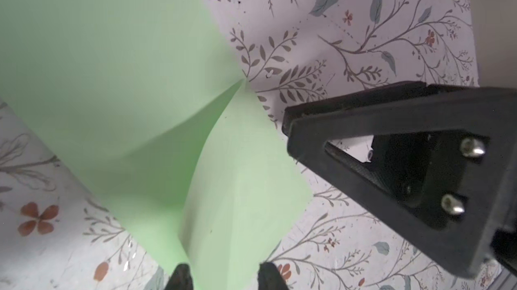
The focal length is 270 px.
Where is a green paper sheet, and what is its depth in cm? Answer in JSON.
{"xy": [64, 1], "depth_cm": 11.5}
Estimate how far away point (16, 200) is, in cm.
10.9
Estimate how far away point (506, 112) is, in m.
0.091
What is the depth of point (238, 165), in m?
0.162
